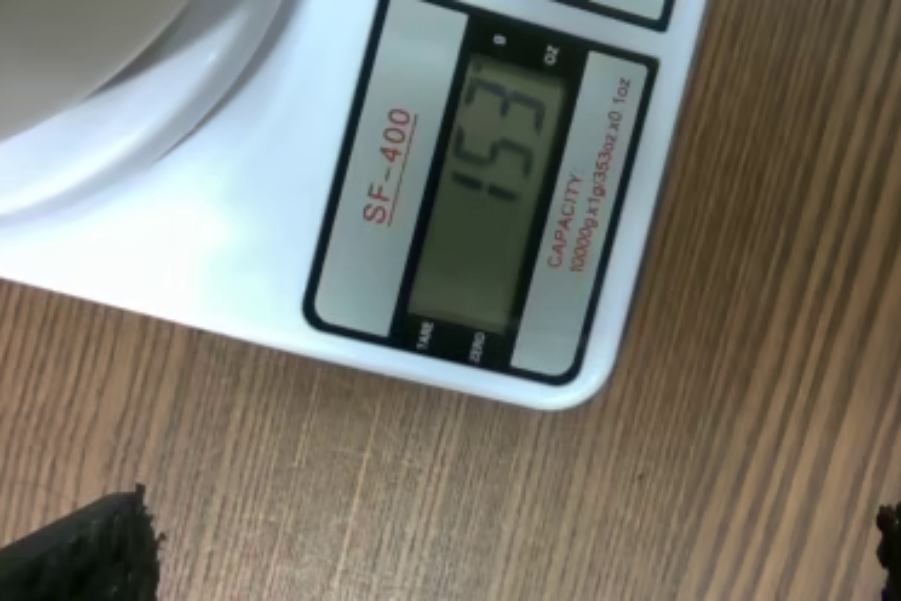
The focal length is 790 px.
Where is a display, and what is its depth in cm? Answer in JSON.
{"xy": [475, 258], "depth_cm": 15.4}
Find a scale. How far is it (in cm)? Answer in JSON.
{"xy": [352, 185], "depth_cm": 15.1}
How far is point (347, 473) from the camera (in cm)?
17.4
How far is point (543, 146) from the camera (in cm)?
15.4
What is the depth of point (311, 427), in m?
0.174
